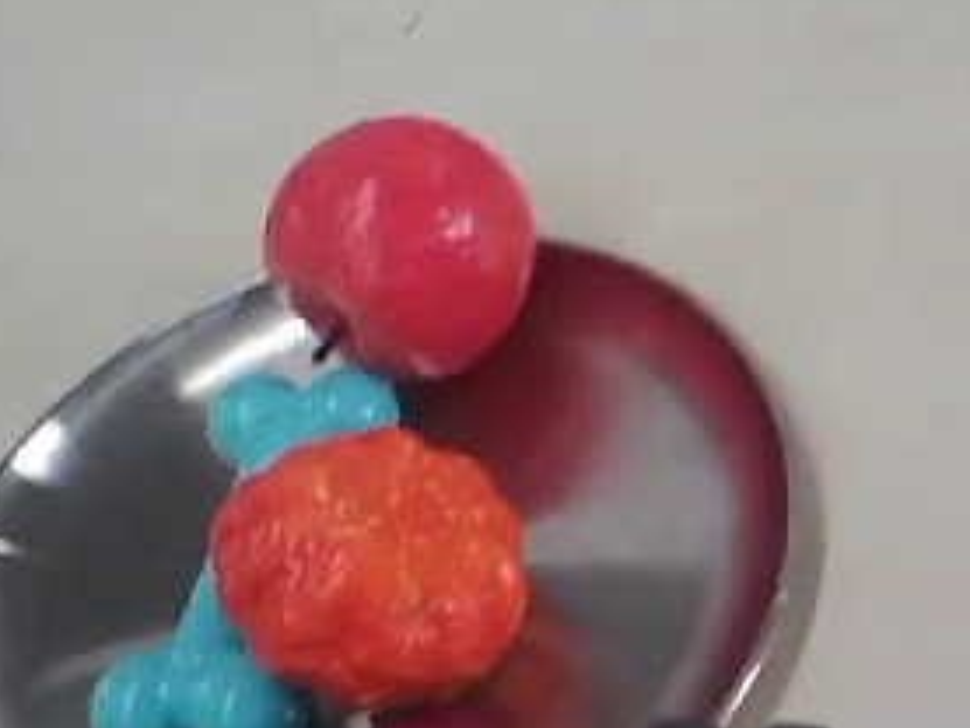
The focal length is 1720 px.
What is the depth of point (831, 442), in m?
0.504
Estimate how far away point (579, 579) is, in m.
0.483
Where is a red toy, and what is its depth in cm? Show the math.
Position in the image: (397, 239)
Endpoints: (313, 148), (499, 334)
Size in pixels = √((499 − 313)² + (334 − 148)²) = 263 px
True size ≈ 7.6 cm
Distance from the camera = focal length × true size / size in pixels = 1720 × 7.6 / 263 = 49.7 cm
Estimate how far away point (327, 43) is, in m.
0.696
